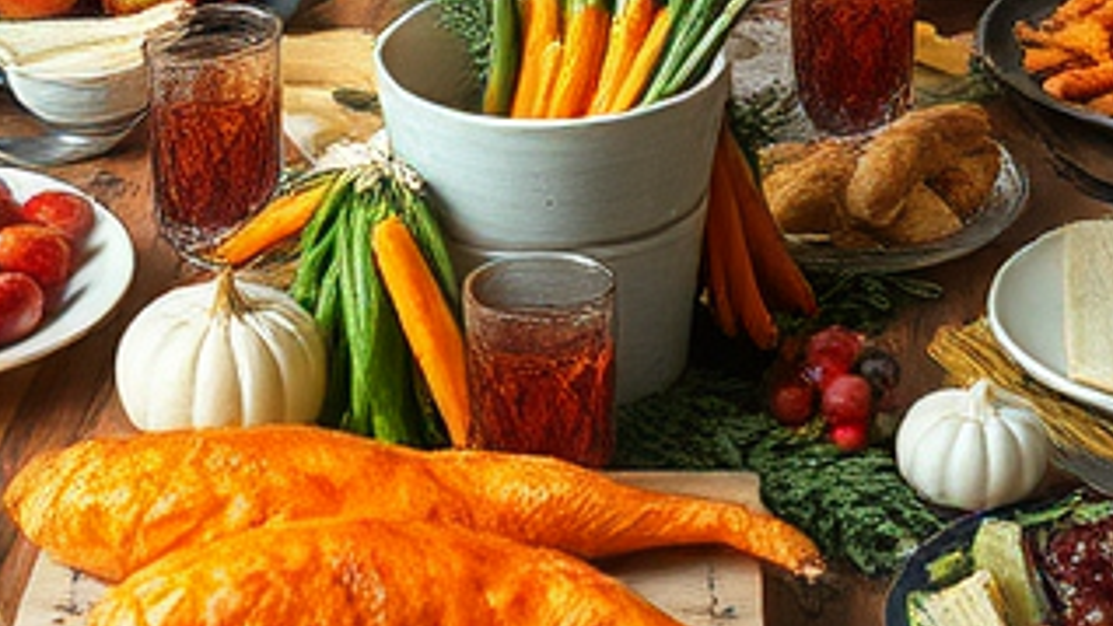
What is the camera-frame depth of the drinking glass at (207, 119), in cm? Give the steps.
Opposite edges: (200, 6), (200, 265)
Actual span across the line of sight ~ 16.5 cm
Span in the image = 265 - 6 = 259 px
Focal length ~ 3330 px
Distance = focal length * actual span / span in the image = 3330 * 16.5 / 259 = 212.1 cm
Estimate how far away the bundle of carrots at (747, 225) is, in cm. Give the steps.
Opposite edges: (723, 127), (815, 313)
Actual span across the line of sight ~ 12.6 cm
Span in the image = sqrt((815 - 723)**2 + (313 - 127)**2) = 208 px
Distance = focal length * actual span / span in the image = 3330 * 12.6 / 208 = 201.7 cm
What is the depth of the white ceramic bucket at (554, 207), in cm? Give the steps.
Opposite edges: (409, 8), (674, 380)
Actual span across the line of sight ~ 25.7 cm
Span in the image = sqrt((674 - 409)**2 + (380 - 8)**2) = 457 px
Distance = focal length * actual span / span in the image = 3330 * 25.7 / 457 = 187.3 cm
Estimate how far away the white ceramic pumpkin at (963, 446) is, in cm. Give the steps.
Opposite edges: (894, 447), (1051, 448)
Actual span across the line of sight ~ 8.7 cm
Span in the image = sqrt((1051 - 894)**2 + (448 - 447)**2) = 157 px
Distance = focal length * actual span / span in the image = 3330 * 8.7 / 157 = 184.5 cm
